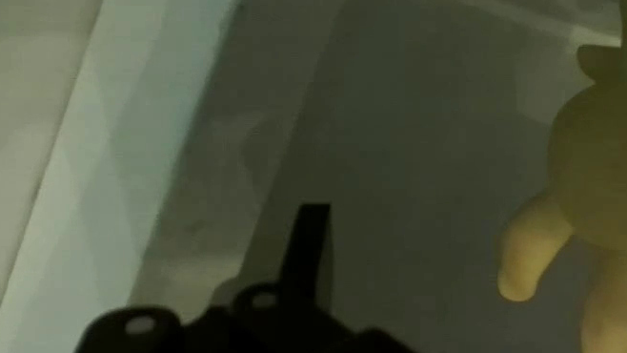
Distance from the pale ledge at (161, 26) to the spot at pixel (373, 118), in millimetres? My estimate is 432 mm.
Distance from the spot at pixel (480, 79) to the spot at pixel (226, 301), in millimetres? My estimate is 382 mm.
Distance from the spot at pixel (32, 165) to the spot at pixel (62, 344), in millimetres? My estimate is 41 mm.
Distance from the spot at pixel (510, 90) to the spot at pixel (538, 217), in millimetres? My estimate is 294 mm.
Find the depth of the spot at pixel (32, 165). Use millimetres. Roughly 171 mm.
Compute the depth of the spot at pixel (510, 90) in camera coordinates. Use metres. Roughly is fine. That's 0.49 m.
